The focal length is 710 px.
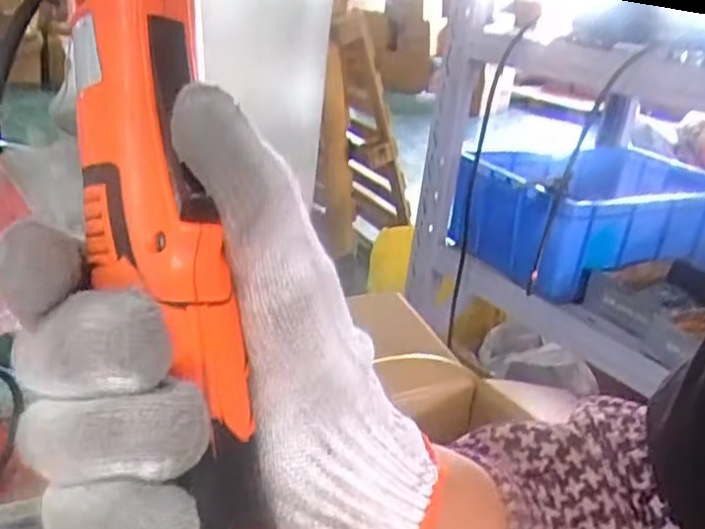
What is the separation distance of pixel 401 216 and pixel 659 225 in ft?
5.10

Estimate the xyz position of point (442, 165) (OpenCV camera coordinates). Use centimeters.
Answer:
(18.7, -20.7, 149.6)

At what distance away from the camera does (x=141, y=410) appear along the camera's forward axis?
15.9cm

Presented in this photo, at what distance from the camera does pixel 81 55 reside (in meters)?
0.24

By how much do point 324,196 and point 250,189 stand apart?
2.55m

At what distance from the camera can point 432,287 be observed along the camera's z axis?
1.60m

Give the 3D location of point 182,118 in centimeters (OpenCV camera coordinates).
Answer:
(-4.1, -3.6, 17.3)

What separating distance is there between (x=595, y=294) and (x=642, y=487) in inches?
42.84

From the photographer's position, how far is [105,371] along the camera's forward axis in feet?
0.54

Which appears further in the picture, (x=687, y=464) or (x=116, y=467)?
(x=687, y=464)

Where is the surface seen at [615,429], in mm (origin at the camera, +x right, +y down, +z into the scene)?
(115, 72, 316)

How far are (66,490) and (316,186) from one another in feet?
7.97

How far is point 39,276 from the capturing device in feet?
0.58

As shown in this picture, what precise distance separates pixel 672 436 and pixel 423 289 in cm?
132.1

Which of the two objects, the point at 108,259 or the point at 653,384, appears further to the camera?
the point at 653,384

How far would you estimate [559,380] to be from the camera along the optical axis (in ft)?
5.31

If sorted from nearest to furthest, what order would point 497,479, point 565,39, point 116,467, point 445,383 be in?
1. point 116,467
2. point 497,479
3. point 445,383
4. point 565,39

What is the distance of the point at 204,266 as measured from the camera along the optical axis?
184mm

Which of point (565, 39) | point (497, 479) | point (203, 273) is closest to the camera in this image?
point (203, 273)

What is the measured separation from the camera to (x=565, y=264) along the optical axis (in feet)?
4.24

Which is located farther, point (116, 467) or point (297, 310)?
point (297, 310)

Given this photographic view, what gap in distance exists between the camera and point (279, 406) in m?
0.19
